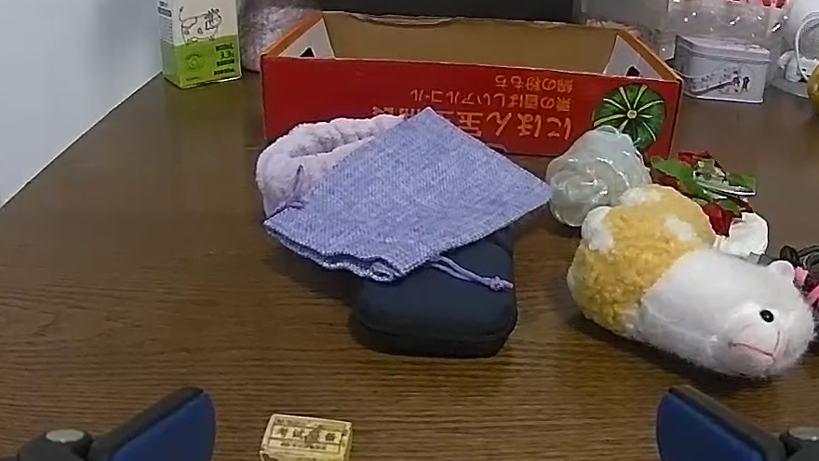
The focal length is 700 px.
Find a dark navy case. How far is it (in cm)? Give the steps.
Pixel: (440, 315)
Edges: (366, 339), (513, 287)
Size in the image = √((513 - 366)² + (339 - 287)²) = 156 px
True size ≈ 7.0 cm
Distance = focal length · true size / size in the image = 700 · 7.0 / 156 = 31.4 cm
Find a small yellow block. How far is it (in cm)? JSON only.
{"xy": [307, 445], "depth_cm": 23.6}
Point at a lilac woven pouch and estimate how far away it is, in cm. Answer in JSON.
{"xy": [408, 194], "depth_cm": 37.2}
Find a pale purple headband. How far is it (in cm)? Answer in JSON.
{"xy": [301, 161], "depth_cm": 37.8}
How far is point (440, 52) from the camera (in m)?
0.73
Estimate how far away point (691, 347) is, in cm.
28.2
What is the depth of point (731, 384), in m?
0.29
